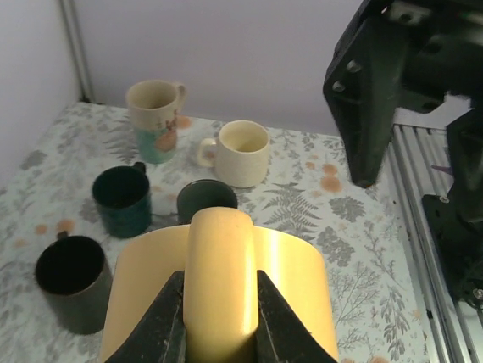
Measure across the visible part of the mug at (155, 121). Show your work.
Actual size ≈ 8.3 cm
Edge pixels: (129, 117), (176, 125)
Apparent size = √((176 − 129)² + (125 − 117)²) = 48 px
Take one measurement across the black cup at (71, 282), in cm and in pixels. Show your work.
Actual size ≈ 11.4 cm
Edge pixels: (64, 326), (80, 236)
Apparent size = √((80 − 64)² + (326 − 236)²) = 91 px
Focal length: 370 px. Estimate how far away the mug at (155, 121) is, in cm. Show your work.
Distance from the camera = focal length × actual size / apparent size = 370 × 8.3 / 48 = 64.0 cm
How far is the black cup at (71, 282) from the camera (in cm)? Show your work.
Distance from the camera = focal length × actual size / apparent size = 370 × 11.4 / 91 = 46.4 cm
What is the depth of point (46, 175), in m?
0.69
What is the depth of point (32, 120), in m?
0.72
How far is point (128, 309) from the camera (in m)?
0.10
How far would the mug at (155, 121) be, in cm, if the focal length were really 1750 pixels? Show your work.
Distance from the camera = focal length × actual size / apparent size = 1750 × 8.3 / 48 = 302.6 cm
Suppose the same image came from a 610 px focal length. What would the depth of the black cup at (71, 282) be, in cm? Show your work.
Distance from the camera = focal length × actual size / apparent size = 610 × 11.4 / 91 = 76.4 cm
